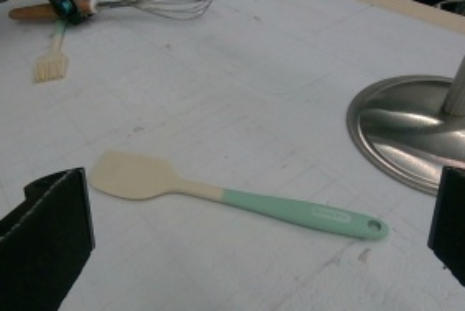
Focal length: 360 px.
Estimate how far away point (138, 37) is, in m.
0.428
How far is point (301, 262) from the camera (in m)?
0.209
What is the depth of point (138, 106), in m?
0.329
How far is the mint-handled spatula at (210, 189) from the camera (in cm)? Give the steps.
True span ≈ 19.9 cm
Opposite edges: (91, 170), (368, 216)
Span in the image = √((368 − 91)² + (216 − 170)²) = 281 px
Distance from the camera = focal length × true span ÷ span in the image = 360 × 19.9 ÷ 281 = 25.5 cm
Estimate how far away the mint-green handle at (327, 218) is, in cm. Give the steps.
True span ≈ 10.4 cm
Opposite edges: (222, 196), (386, 231)
Span in the image = √((386 − 222)² + (231 − 196)²) = 168 px
Distance from the camera = focal length × true span ÷ span in the image = 360 × 10.4 ÷ 168 = 22.3 cm
